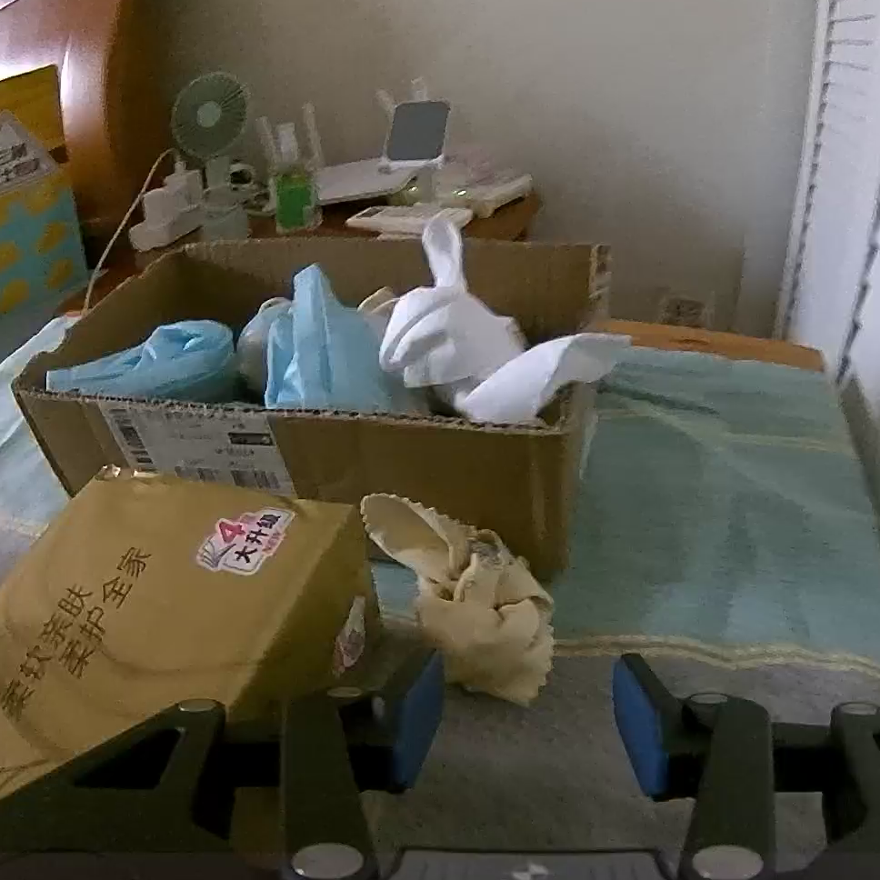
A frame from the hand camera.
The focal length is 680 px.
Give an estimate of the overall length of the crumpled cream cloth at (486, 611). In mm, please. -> 65
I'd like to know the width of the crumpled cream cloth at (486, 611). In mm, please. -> 37
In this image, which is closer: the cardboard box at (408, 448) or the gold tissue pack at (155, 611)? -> gold tissue pack
